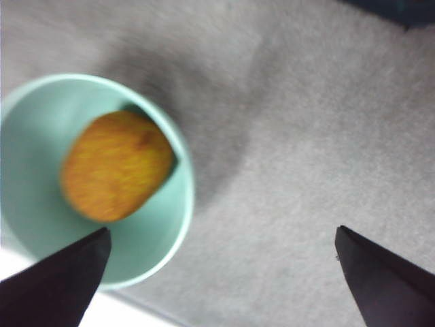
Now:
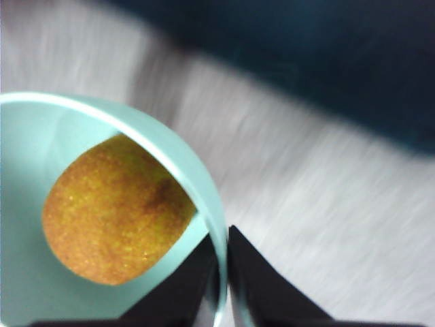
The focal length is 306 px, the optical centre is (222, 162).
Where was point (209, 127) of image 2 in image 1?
[199, 9]
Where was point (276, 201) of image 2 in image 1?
[270, 89]
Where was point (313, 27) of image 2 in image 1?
out of view
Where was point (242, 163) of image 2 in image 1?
[234, 49]
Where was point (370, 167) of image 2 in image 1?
[364, 44]
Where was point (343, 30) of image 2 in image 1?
out of view
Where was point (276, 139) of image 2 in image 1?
[268, 18]
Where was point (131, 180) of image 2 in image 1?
moved
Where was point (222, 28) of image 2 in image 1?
out of view
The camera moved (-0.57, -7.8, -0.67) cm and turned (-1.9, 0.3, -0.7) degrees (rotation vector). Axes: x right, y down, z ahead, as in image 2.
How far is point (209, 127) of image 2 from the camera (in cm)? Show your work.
In image 1: (199, 9)
Lens distortion: small
With the camera's turn undone = (199, 9) rotated by (1.9, -0.3, 0.7) degrees = (199, -4)
Parallax in y = -4 - 127 = -131 px
Pixels from centre = -4 - 162 = -166 px
Depth = (focal length * move down - pixels from centre * move ahead) / parallax = (306 * (-7.8) - (-166) * (-0.67)) / (-131) = (-2386.8 - 111.22) / (-131) = -2498.02 / (-131) = 19.1 cm
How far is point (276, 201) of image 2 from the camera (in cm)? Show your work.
In image 1: (270, 89)
Lens distortion: small
With the camera's turn undone = (270, 89) rotated by (1.9, -0.3, 0.7) degrees = (270, 79)
Parallax in y = 79 - 201 = -122 px
Pixels from centre = 79 - 162 = -83 px
Depth = (focal length * move down - pixels from centre * move ahead) / parallax = (306 * (-7.8) - (-83) * (-0.67)) / (-122) = (-2386.8 - 55.61) / (-122) = -2442.41 / (-122) = 20.0 cm
